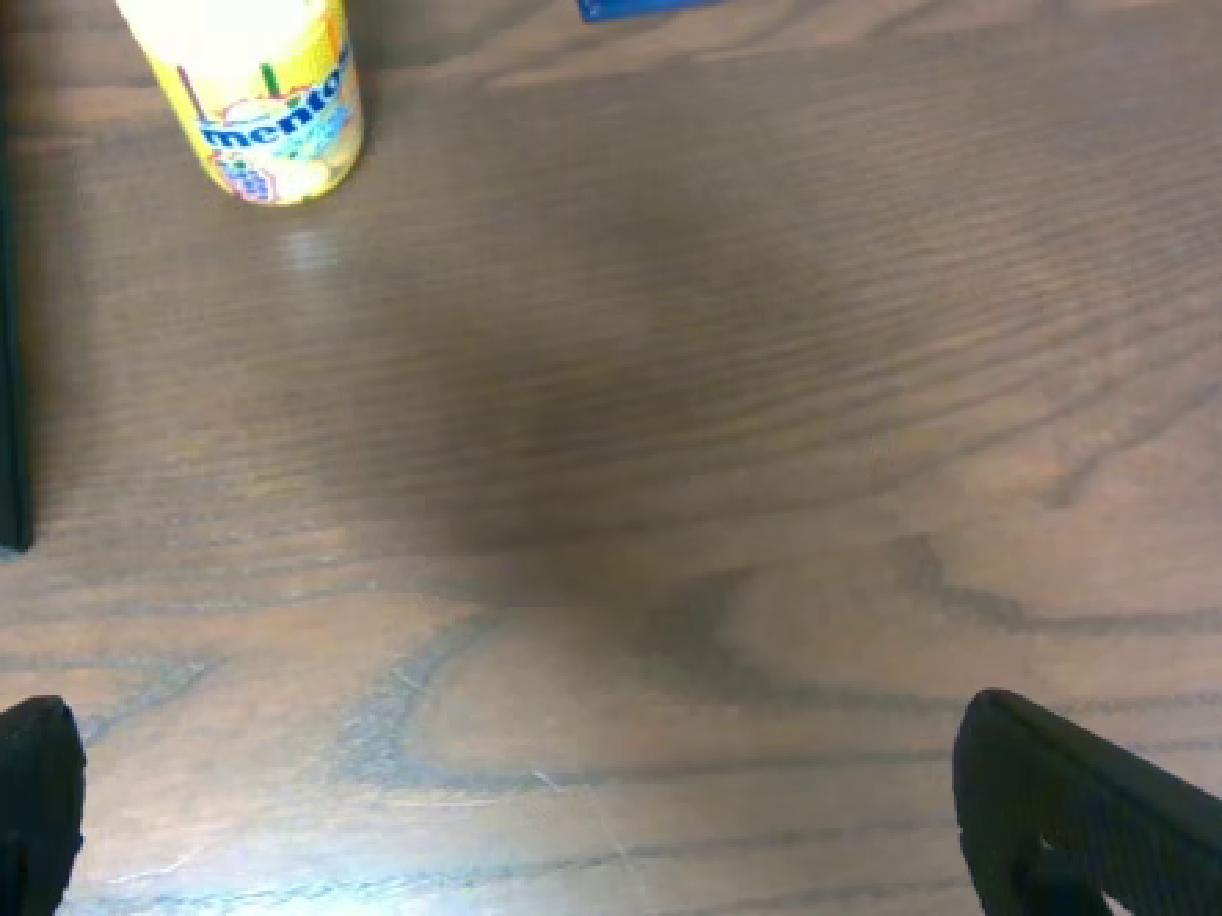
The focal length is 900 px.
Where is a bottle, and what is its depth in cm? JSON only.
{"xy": [233, 15], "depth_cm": 21.8}
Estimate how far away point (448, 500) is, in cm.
27.2
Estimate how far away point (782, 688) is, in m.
0.26
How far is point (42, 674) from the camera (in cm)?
25.5
